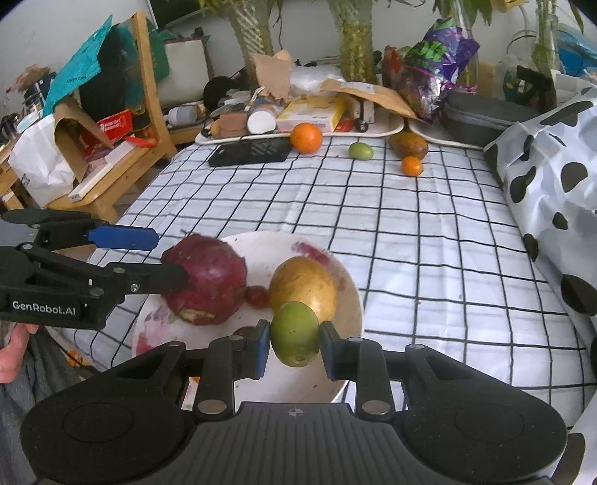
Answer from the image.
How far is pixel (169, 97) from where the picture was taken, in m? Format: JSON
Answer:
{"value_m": 0.860}
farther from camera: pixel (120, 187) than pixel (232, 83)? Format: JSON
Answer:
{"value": false}
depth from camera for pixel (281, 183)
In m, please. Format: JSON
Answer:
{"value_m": 0.387}
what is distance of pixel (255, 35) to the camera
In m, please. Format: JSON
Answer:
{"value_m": 0.473}
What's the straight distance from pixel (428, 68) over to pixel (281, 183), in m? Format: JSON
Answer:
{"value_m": 0.335}
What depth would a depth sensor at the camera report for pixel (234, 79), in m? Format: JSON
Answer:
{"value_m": 0.814}
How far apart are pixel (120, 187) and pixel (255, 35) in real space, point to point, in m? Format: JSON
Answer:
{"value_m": 0.574}
